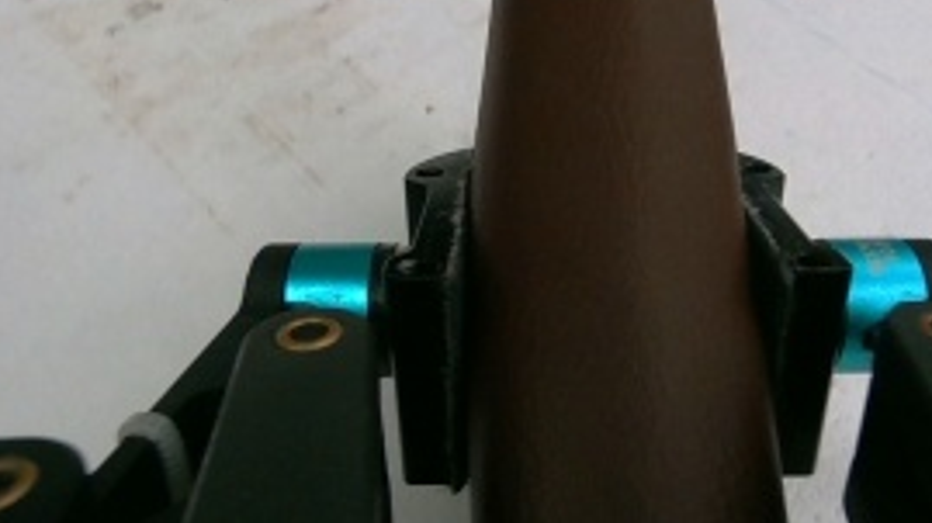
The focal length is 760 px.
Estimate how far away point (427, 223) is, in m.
0.096
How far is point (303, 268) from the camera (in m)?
0.089
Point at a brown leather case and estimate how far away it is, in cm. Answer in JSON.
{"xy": [625, 479], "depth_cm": 7.5}
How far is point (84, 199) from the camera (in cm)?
16.7
